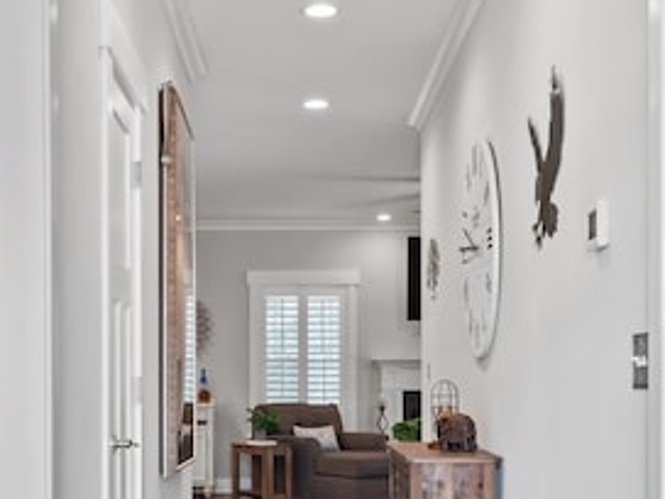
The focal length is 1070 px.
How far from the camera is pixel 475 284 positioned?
4.71 meters

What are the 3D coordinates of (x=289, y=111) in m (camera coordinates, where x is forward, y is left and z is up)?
(6.68, 0.27, 0.84)

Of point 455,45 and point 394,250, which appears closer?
point 455,45

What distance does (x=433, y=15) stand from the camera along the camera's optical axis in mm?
5093

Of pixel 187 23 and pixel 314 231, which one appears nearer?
pixel 187 23

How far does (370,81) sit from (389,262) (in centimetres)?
500

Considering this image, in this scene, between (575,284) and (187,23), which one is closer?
(575,284)

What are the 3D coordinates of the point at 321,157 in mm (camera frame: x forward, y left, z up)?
(8061, 86, 670)

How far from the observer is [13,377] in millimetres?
2276

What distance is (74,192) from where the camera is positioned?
109 inches

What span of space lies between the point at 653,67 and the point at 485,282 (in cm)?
220

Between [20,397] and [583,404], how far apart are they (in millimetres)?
1511

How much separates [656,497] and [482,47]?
2833mm

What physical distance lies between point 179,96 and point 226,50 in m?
0.63

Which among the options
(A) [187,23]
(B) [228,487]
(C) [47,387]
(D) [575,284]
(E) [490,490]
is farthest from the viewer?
(B) [228,487]

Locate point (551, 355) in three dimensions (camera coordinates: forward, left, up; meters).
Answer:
(3.33, -0.68, -0.33)

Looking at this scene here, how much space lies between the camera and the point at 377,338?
1090 cm

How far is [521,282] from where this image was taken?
149 inches

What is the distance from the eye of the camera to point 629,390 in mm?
2501

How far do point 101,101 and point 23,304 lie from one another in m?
1.01

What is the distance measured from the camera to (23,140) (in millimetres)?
2323

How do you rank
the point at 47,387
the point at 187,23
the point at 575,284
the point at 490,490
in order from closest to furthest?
the point at 47,387 < the point at 575,284 < the point at 490,490 < the point at 187,23

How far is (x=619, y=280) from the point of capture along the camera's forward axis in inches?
103
